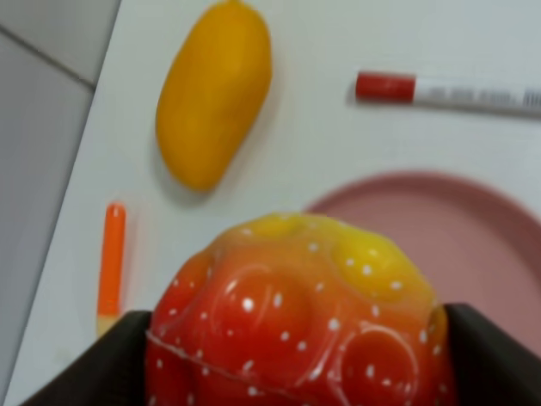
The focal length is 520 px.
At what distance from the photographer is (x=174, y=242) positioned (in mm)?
377

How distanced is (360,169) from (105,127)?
0.202 metres

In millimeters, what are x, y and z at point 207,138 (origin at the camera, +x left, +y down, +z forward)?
(41, -42, 343)

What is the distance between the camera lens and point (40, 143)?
1.300 feet

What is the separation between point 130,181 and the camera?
39.6cm

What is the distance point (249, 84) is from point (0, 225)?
0.204 m

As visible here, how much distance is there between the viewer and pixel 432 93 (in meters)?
0.348

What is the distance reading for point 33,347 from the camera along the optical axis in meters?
0.384

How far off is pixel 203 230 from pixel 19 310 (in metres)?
0.154

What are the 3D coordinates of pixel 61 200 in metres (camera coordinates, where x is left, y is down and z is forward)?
(0.166, -0.002, 0.419)

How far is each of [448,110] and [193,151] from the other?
0.173m

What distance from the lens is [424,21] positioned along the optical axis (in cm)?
36.6

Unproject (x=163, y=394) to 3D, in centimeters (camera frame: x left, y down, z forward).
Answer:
(2.0, 3.5, 9.7)

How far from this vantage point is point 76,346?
0.376 metres

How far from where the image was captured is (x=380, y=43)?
0.373 meters

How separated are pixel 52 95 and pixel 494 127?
0.318m

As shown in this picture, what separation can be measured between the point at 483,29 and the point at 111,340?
1.093 ft

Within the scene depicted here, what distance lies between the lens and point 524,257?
0.307 metres
